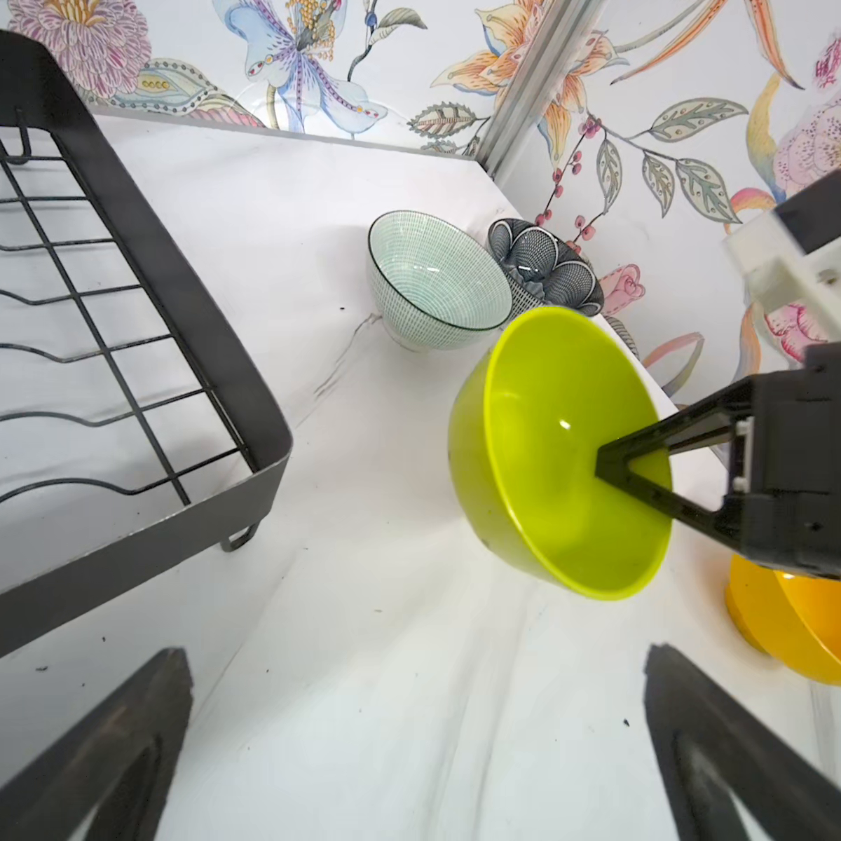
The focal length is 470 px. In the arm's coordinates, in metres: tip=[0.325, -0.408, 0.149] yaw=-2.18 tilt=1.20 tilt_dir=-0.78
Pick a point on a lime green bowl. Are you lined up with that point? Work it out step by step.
Lime green bowl: at (539, 408)
Going straight down, the gripper lands at: (272, 762)
Gap right in the picture ≈ 0.098 m
Gap up in the picture ≈ 0.143 m
Picture right, in the arm's axes = (cos(yaw), sin(yaw)) = (cos(-2.18), sin(-2.18)) = (-0.572, -0.820)
Picture up, in the arm's axes = (-sin(yaw), cos(yaw)) = (0.820, -0.572)
Move = gap right × picture right + gap up × picture up = 0.098 × (-0.572, -0.820) + 0.143 × (0.820, -0.572) = (0.061, -0.162) m
Target = tip + move = (0.325, -0.408) + (0.061, -0.162) = (0.386, -0.570) m
Length of the move = √(0.061² + (-0.162)²) = 0.173 m
Lined up (within 0.02 m)? 0.173 ≥ 0.02, so no
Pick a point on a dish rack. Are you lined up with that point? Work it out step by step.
Dish rack: at (196, 314)
Going straight down, the gripper lands at: (272, 762)
Gap right in the picture ≈ -0.078 m
Gap up in the picture ≈ 0.155 m
Picture right, in the arm's axes = (cos(yaw), sin(yaw)) = (cos(-2.18), sin(-2.18)) = (-0.572, -0.820)
Picture up, in the arm's axes = (-sin(yaw), cos(yaw)) = (0.820, -0.572)
Move = gap right × picture right + gap up × picture up = -0.078 × (-0.572, -0.820) + 0.155 × (0.820, -0.572) = (0.172, -0.025) m
Target = tip + move = (0.325, -0.408) + (0.172, -0.025) = (0.497, -0.433) m
Length of the move = √(0.172² + (-0.025)²) = 0.174 m
Lined up (within 0.02 m)? 0.174 ≥ 0.02, so no
